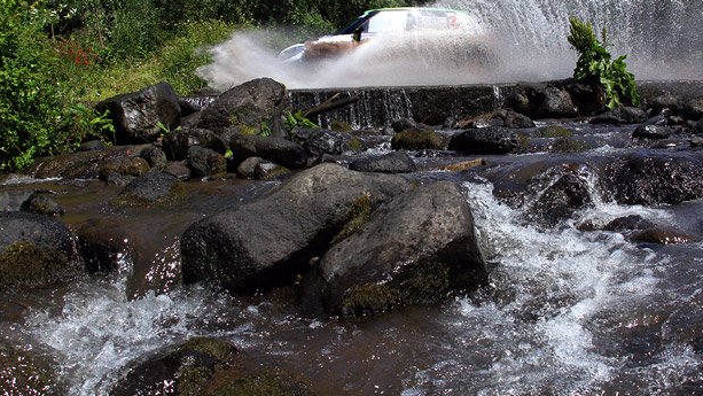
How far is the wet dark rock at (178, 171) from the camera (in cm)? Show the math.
Endpoints: (166, 164), (190, 175)
Physical span ≈ 33.1 cm
Span in pixels = √((190 - 166)² + (175 - 164)²) = 26 px
Focal length ≈ 820 px
Distance = focal length · physical span / span in pixels = 820 · 33.1 / 26 = 1043.9 cm
